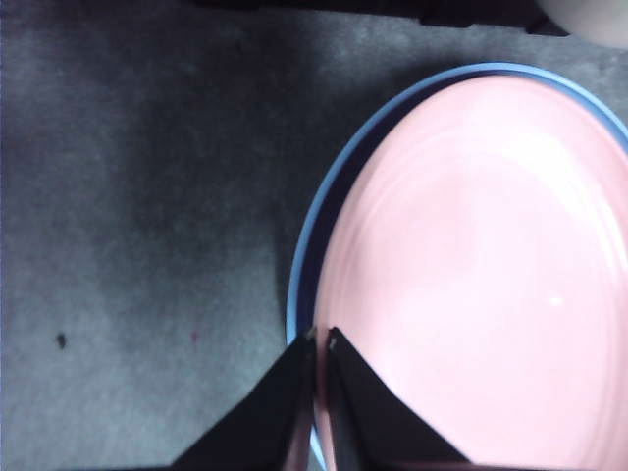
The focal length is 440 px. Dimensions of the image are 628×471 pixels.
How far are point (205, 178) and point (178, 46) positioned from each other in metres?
0.05

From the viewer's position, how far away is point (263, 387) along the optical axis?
0.295ft

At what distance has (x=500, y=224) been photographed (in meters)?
0.20

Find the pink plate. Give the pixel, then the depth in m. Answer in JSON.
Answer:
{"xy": [481, 276], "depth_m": 0.192}

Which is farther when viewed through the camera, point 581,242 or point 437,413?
point 581,242

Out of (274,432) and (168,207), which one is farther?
(168,207)

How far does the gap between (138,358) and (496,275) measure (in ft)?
0.49

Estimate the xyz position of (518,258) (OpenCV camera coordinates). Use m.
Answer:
(0.090, 0.010, 0.204)

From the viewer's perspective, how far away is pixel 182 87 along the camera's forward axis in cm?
16.4

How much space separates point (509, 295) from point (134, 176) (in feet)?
0.54

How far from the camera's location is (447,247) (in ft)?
0.60

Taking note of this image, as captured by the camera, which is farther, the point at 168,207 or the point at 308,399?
the point at 168,207

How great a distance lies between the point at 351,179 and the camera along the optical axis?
0.16 meters

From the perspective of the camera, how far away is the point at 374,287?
0.16m

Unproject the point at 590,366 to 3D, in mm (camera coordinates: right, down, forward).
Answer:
(133, 65, 221)

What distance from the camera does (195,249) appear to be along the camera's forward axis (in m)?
0.17

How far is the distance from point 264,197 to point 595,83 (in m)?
0.19

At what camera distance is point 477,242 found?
192 millimetres
